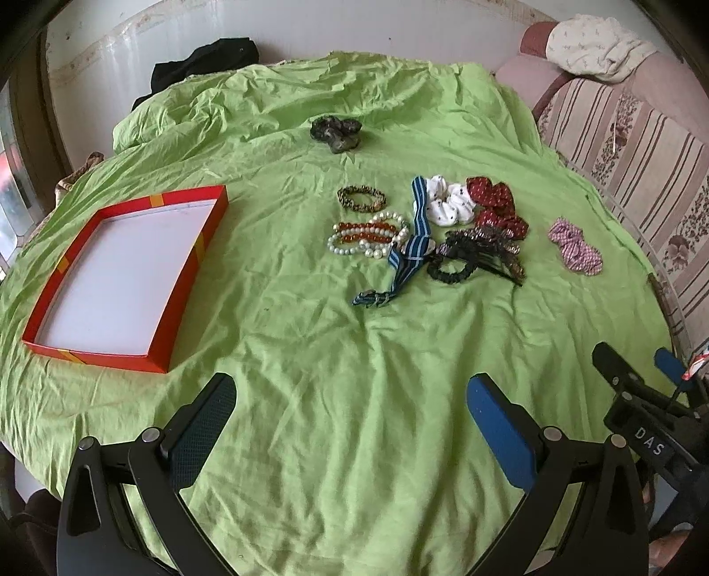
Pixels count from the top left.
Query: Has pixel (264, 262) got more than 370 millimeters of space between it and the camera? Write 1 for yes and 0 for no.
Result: 0
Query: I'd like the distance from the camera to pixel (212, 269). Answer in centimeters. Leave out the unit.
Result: 26
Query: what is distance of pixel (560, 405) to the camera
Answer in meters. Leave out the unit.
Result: 0.16
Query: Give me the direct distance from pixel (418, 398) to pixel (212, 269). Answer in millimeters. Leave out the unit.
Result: 235
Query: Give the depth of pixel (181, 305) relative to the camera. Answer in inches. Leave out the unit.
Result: 9
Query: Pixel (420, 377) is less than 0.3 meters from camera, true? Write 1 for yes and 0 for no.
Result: 1
